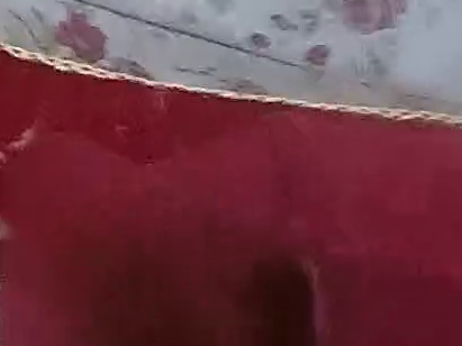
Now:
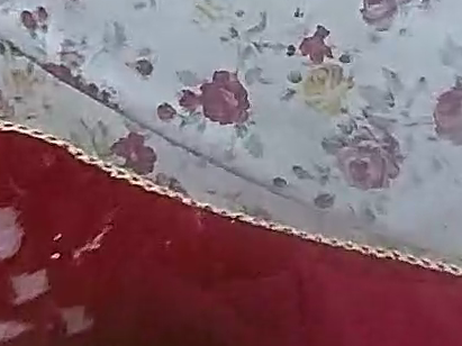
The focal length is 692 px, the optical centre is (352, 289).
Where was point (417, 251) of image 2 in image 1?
[451, 107]
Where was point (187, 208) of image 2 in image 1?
[148, 89]
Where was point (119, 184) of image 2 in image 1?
[64, 77]
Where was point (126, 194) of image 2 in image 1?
[69, 84]
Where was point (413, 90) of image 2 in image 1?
out of view
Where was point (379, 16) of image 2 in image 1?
out of view
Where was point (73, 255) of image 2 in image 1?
out of view
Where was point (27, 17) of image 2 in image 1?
out of view
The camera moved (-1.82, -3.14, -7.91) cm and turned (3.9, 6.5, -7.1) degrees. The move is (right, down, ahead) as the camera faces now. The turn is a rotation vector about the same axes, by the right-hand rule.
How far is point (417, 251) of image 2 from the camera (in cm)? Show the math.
In image 1: (451, 107)
Lens distortion: too large to triangulate
Depth by eye ≈ 35.4 cm
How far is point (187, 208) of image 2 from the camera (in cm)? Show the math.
In image 1: (148, 89)
Lens distortion: too large to triangulate
Depth by eye ≈ 32.1 cm
